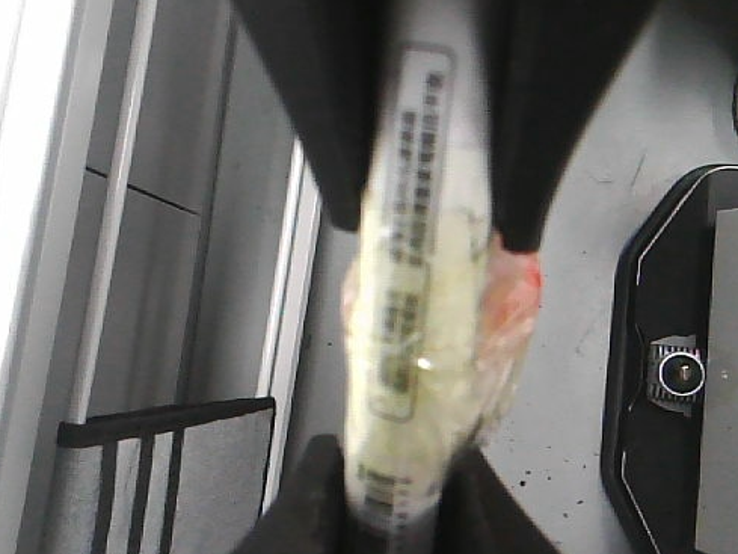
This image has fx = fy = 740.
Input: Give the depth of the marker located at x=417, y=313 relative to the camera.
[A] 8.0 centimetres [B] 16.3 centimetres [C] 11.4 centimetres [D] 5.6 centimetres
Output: A
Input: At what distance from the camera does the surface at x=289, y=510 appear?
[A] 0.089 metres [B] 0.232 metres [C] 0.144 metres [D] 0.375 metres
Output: A
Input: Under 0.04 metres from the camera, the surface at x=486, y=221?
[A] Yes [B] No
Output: B
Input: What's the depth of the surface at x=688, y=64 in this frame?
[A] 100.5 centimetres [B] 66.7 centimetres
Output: A
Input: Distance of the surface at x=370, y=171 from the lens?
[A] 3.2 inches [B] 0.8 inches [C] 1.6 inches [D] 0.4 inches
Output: A
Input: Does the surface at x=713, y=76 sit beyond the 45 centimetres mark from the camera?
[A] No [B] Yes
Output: B
